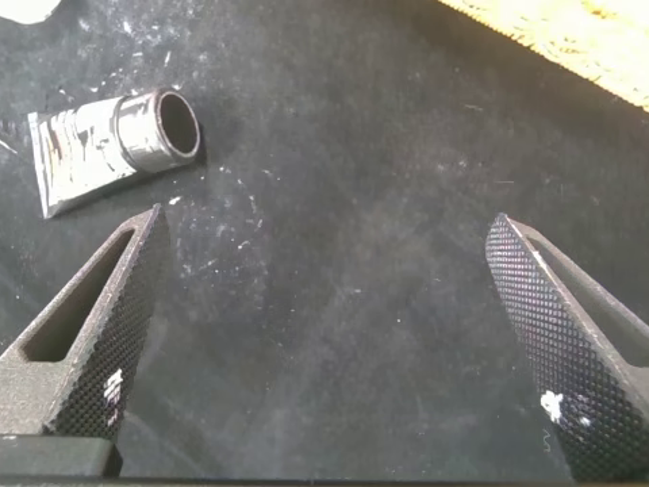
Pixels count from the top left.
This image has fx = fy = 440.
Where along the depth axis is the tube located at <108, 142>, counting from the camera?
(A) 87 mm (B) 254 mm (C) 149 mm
B
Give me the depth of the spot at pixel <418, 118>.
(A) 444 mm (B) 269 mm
B
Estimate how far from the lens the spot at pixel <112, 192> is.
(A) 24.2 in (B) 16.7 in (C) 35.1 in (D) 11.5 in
D
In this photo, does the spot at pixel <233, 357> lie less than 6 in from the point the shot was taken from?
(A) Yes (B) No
B
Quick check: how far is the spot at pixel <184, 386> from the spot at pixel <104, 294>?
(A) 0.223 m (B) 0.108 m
A
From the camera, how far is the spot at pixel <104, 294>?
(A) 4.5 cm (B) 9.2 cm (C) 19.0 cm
B
